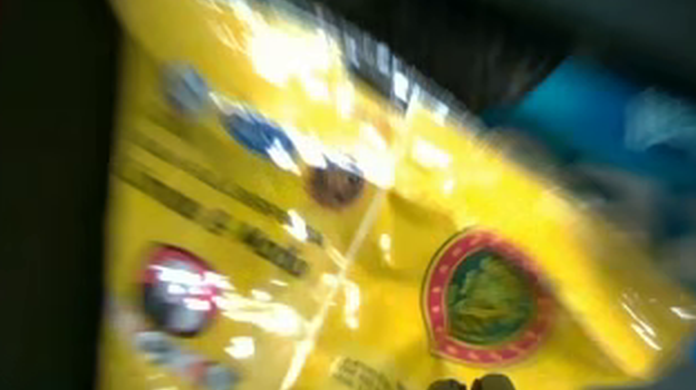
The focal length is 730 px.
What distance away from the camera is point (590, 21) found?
13.1 cm

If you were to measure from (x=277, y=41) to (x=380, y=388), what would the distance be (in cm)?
7.0

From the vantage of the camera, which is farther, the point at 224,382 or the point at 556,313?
the point at 224,382

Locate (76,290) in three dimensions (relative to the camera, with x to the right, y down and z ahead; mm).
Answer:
(-59, 21, 172)

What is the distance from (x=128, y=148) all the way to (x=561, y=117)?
0.315 ft

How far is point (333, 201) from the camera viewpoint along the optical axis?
0.146 meters

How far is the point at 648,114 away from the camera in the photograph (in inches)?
4.83

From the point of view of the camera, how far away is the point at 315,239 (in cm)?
14.9

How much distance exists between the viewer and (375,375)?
0.146 m

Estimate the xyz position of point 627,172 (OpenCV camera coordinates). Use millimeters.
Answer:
(49, -4, 122)

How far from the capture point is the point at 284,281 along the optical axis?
15.2cm

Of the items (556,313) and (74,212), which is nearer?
(556,313)

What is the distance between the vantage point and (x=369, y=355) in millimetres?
146

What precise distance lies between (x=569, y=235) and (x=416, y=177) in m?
0.030

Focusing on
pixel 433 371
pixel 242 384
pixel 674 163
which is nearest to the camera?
pixel 674 163

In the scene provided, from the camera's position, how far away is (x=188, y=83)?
0.156 meters

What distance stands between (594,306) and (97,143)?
11.2 centimetres

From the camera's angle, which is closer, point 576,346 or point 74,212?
point 576,346

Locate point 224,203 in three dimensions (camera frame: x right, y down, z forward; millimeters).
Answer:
(-25, 2, 157)

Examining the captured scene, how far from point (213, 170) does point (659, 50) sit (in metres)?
0.094

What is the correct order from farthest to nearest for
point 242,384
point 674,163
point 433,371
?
point 242,384 → point 433,371 → point 674,163

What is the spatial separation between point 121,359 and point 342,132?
3.17 inches

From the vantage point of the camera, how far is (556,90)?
0.127 metres
